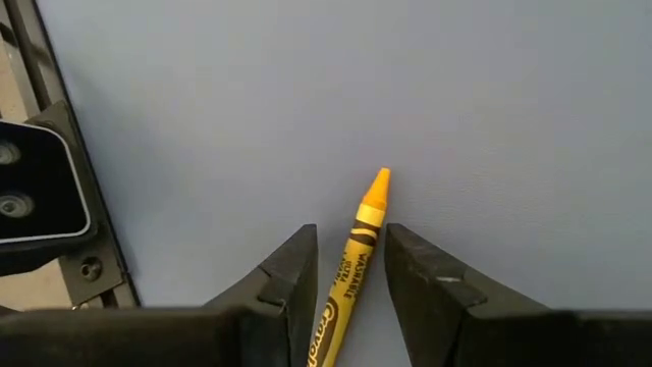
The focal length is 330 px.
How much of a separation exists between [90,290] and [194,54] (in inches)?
3.90

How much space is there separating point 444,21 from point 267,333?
112mm

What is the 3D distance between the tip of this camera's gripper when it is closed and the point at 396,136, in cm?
3.7

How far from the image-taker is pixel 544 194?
10.0 centimetres

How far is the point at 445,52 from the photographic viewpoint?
0.109 meters

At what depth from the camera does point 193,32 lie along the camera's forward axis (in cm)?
12.9

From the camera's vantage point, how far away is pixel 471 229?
104 mm

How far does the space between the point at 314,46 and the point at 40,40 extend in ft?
0.404

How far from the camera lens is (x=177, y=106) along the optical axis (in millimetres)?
128

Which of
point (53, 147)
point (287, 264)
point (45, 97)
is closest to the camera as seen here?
point (287, 264)

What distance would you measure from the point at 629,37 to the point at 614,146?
1.31 inches

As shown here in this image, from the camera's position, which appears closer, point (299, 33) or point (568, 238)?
point (568, 238)

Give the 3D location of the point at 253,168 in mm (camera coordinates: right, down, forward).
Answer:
(-26, -5, 120)

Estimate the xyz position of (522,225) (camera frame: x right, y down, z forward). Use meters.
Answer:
(0.061, 0.013, 0.101)

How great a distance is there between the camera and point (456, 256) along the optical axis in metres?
0.104

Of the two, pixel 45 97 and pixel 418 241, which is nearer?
pixel 418 241

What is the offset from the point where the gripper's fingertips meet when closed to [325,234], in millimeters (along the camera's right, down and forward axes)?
(-10, -1, 4)

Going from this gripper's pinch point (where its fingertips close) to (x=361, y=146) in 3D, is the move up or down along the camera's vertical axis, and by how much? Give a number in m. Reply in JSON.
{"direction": "up", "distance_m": 0.031}

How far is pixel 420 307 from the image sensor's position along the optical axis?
7.4 centimetres

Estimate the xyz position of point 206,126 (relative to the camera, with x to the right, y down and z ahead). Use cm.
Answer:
(-4.5, -2.1, 12.5)

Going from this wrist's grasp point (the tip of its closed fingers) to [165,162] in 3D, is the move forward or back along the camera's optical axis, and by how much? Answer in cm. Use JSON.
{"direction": "forward", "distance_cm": 1.8}

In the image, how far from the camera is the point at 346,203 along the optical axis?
112mm

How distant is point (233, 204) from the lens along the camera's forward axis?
0.121 metres

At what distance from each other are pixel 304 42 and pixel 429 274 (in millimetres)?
91

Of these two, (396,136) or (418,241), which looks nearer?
(418,241)

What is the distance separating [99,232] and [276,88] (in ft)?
0.289

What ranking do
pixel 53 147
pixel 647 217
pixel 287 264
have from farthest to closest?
pixel 53 147, pixel 647 217, pixel 287 264
